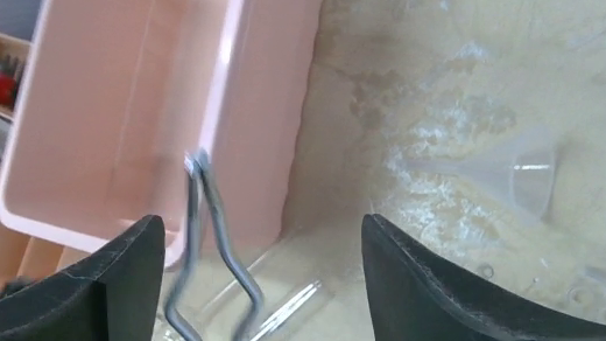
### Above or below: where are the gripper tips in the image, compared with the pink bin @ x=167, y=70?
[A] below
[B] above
[A]

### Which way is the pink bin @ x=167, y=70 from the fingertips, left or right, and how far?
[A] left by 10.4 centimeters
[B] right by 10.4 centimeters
[A]

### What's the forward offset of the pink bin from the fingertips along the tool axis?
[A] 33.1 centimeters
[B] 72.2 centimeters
[A]

